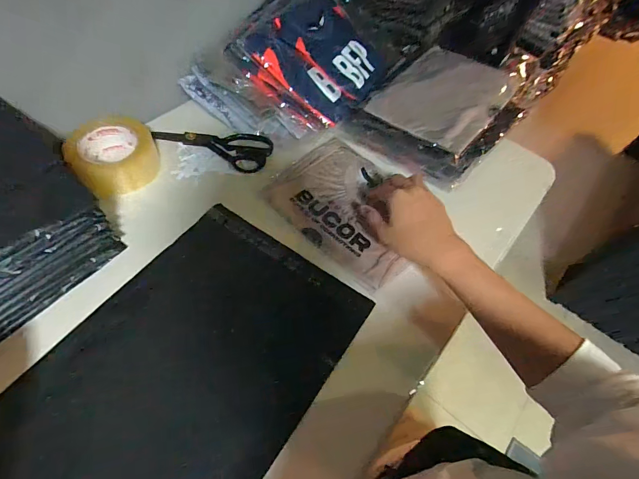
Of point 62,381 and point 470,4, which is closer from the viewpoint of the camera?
point 62,381

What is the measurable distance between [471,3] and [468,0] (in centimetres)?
1.2

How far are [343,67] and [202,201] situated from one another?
321 mm

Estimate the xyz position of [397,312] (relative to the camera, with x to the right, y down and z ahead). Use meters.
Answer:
(0.099, 0.092, 0.450)

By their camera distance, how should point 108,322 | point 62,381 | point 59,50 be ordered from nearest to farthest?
1. point 62,381
2. point 108,322
3. point 59,50

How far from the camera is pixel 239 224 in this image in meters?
0.53

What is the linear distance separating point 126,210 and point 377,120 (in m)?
0.41

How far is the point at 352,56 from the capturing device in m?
0.60

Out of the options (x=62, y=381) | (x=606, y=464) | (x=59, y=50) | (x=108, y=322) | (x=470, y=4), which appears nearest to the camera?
(x=606, y=464)

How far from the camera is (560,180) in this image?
1.75 m

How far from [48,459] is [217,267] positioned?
25.9cm

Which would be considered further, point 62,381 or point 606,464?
point 62,381

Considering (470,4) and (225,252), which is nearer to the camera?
(225,252)

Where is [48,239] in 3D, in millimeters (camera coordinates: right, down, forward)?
(-301, 0, 395)

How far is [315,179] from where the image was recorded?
0.58m

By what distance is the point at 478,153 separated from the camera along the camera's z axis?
0.57 meters

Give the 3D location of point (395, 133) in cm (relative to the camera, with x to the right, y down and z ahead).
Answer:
(12.4, -17.3, 57.6)

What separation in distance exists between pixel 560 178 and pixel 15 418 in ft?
6.92

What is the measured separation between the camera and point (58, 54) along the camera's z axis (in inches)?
19.09

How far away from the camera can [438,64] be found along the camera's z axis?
635 millimetres

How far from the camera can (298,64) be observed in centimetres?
55.4

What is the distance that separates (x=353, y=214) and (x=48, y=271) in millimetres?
399

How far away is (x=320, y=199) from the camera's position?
1.820 feet
